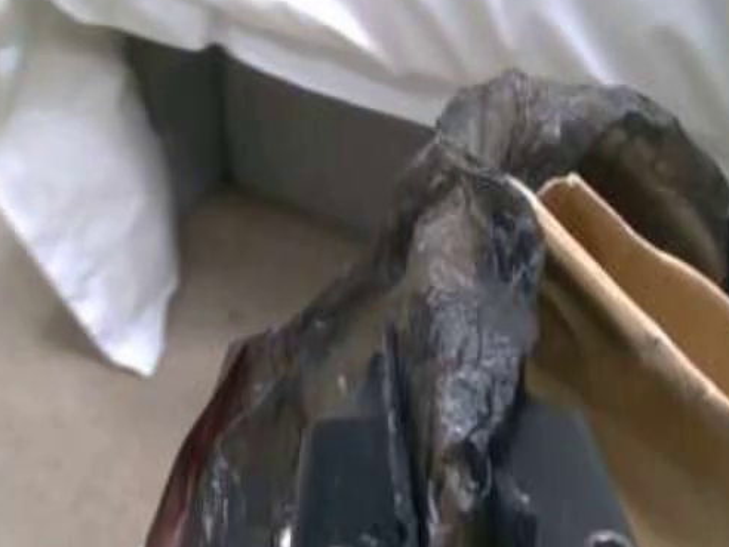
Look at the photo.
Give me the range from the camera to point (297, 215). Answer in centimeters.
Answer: 94.5 cm or so.
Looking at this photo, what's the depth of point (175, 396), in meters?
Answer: Roughly 0.771 m from the viewpoint.
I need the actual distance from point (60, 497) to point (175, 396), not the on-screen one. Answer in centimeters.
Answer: About 13.9 cm.
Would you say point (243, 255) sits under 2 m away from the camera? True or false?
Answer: True.
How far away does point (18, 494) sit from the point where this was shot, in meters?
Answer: About 0.684 m from the camera.
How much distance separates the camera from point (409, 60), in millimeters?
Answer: I'd estimate 609 mm.
